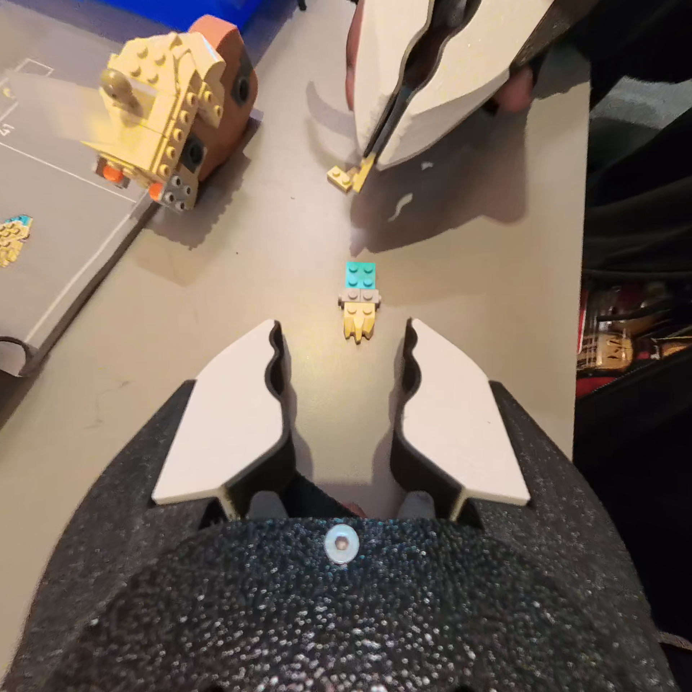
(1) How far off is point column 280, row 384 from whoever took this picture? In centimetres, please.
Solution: 10.7 centimetres, roughly.
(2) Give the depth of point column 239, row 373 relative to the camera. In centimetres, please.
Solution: The depth is 9.2 centimetres.
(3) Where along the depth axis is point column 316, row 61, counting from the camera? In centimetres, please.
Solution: The depth is 20.4 centimetres.
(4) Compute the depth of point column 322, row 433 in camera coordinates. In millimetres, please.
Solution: Point column 322, row 433 sits about 142 millimetres away.
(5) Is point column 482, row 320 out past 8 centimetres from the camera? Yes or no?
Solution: Yes
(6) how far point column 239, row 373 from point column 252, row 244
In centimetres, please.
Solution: Best guess: 10.1 centimetres.
